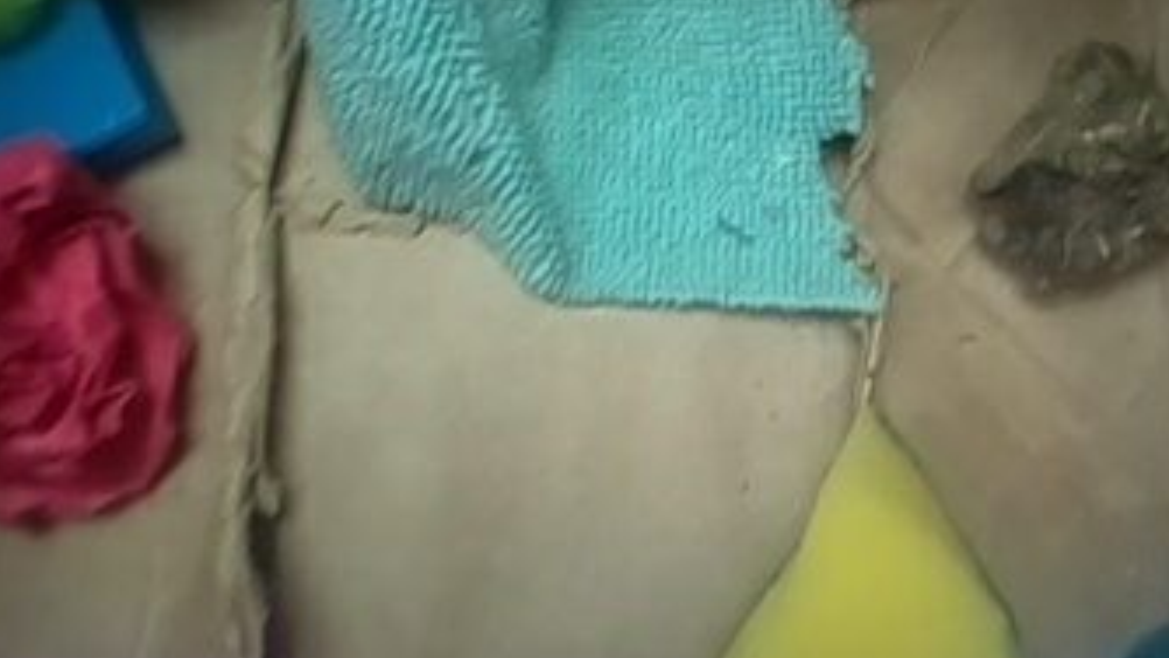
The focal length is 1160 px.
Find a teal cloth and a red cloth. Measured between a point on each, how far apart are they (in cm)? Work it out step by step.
Teal cloth: at (586, 57), depth ≈ 20.4 cm
Red cloth: at (1, 341), depth ≈ 17.0 cm
Gap across the image ≈ 10.0 cm
Depth gap = 20.4 - 17.0 = 3.4 cm
Total distance = sqrt(gap across the image^2 + depth gap^2) = sqrt(10.0^2 + 3.4^2) = 10.6 cm
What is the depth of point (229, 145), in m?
0.21
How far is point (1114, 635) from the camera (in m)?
0.20
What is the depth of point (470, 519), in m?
0.20
